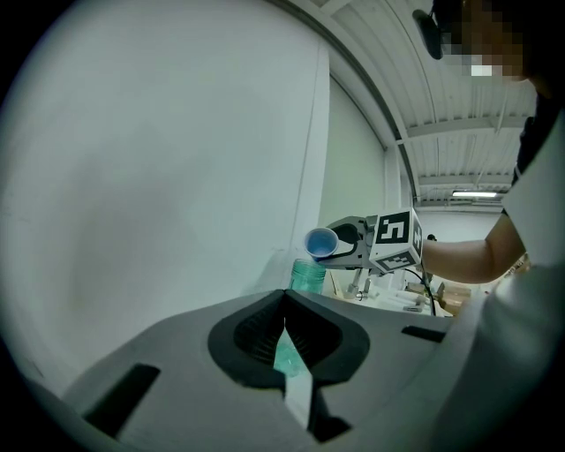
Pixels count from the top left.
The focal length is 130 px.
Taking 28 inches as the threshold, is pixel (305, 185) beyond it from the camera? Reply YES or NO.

NO

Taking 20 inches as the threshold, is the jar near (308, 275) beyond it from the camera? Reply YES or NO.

NO

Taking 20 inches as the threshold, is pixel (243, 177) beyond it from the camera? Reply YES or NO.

NO

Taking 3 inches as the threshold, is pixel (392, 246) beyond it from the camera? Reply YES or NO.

YES

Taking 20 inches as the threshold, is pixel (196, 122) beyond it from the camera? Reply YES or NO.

NO

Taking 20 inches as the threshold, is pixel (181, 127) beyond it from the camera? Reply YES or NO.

NO

